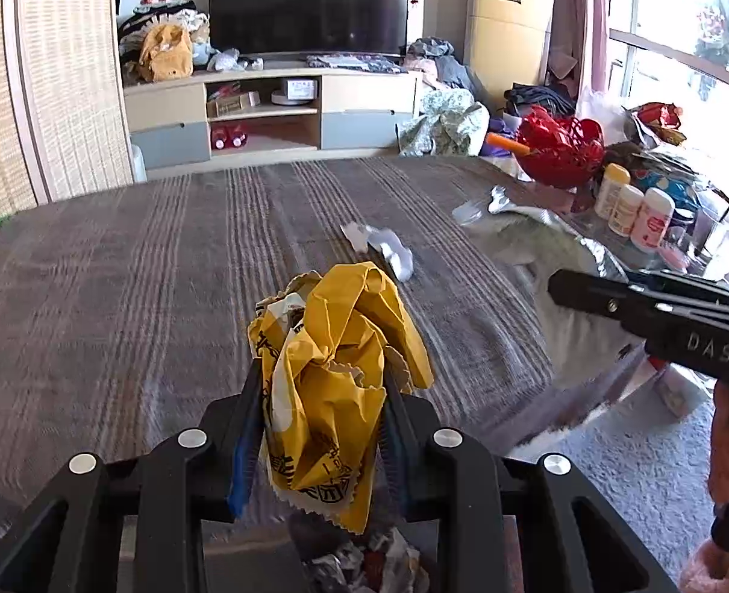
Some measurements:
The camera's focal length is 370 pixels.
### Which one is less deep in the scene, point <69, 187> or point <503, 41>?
Point <69, 187>.

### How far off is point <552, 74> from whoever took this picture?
About 1.678m.

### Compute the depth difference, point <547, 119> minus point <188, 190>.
About 0.154m.

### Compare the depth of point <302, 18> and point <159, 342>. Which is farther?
Point <302, 18>.

